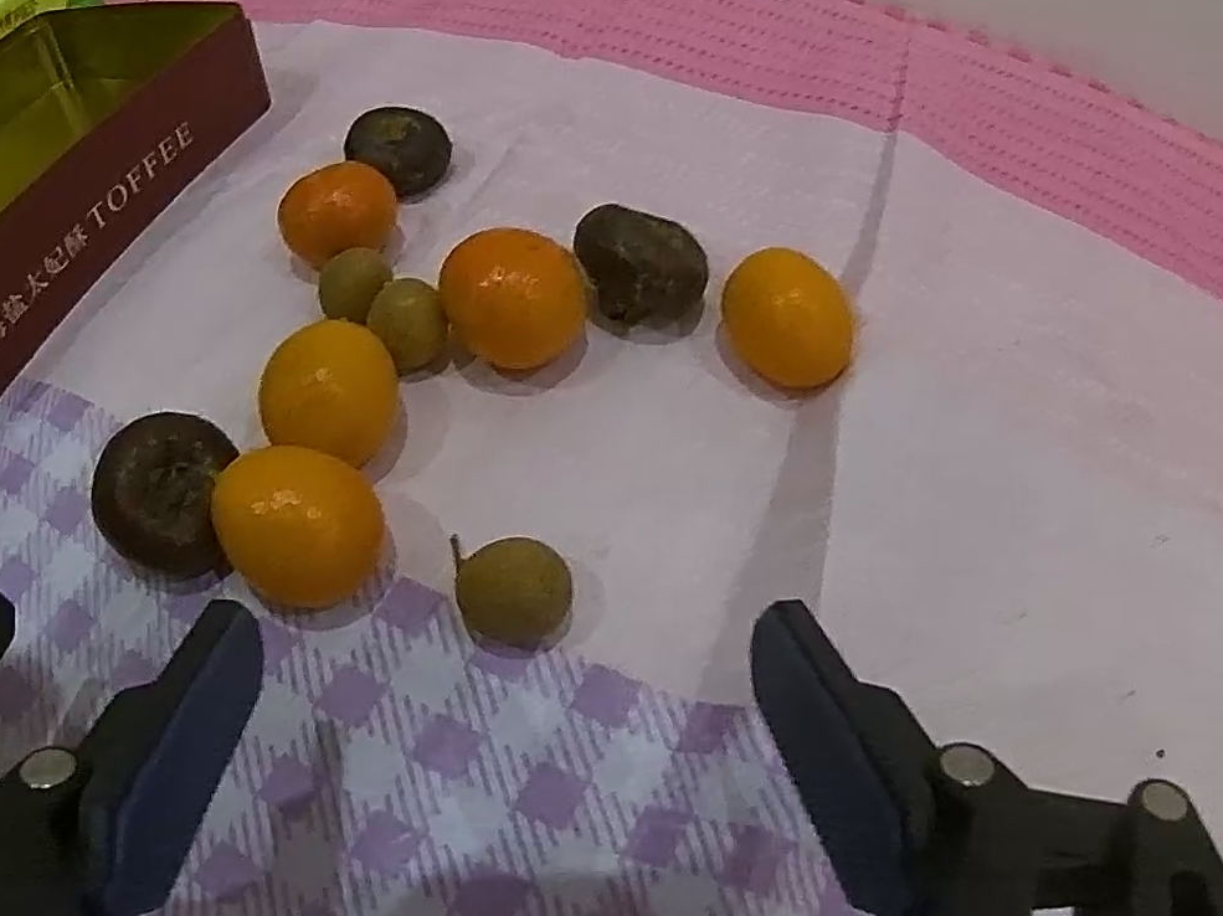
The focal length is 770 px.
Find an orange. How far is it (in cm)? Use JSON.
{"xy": [301, 526], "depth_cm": 16.0}
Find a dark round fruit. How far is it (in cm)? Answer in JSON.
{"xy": [155, 469], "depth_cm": 17.4}
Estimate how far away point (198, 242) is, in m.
0.264
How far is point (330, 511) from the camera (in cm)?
16.3
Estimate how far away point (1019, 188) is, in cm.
26.5
